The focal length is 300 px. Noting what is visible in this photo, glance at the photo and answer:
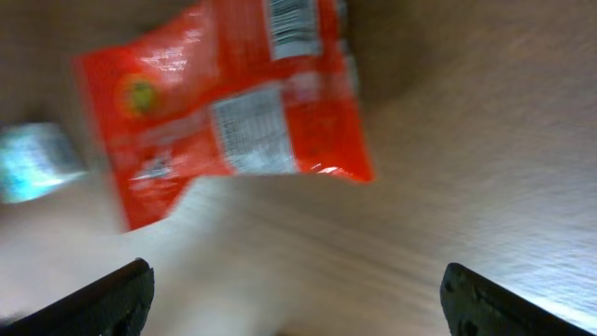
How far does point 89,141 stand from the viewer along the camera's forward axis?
0.261 metres

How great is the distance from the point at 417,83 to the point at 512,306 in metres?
0.100

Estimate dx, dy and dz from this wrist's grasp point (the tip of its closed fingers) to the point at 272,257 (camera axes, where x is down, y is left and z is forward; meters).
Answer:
(0.028, 0.016, 0.117)

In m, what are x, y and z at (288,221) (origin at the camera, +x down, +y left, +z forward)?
(0.035, 0.005, 0.195)

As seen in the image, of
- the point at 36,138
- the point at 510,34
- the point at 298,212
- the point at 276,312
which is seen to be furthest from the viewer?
the point at 36,138

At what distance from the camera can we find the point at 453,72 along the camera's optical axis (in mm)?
130

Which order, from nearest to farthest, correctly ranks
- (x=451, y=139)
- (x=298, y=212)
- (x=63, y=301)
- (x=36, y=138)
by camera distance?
(x=63, y=301), (x=451, y=139), (x=298, y=212), (x=36, y=138)

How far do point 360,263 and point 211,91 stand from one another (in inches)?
5.08

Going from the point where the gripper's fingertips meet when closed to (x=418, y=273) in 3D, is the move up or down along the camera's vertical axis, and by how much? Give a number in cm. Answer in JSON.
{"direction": "down", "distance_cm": 2.4}

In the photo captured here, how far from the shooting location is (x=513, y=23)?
116 mm

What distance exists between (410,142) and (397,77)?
0.031 meters

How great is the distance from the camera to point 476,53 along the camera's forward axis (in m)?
0.124

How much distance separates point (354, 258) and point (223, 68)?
12.9 cm

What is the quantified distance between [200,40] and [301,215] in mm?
112

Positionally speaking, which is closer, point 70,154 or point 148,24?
point 148,24

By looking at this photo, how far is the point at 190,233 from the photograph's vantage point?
24.2 centimetres

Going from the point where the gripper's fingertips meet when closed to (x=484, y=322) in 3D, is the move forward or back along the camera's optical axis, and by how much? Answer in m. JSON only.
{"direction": "back", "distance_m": 0.021}

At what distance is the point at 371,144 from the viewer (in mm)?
156

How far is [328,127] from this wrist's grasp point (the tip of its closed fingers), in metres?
0.064

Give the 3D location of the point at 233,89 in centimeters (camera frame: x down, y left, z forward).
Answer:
(-3.4, 2.7, 13.3)

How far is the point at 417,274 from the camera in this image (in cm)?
16.8

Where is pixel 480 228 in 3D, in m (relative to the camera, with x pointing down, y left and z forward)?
(0.030, -0.090, 0.146)

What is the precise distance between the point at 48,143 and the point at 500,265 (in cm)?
34.3

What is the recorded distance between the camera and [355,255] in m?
0.182

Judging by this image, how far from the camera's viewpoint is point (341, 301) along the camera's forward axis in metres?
0.198

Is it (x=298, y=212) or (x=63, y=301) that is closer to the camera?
(x=63, y=301)
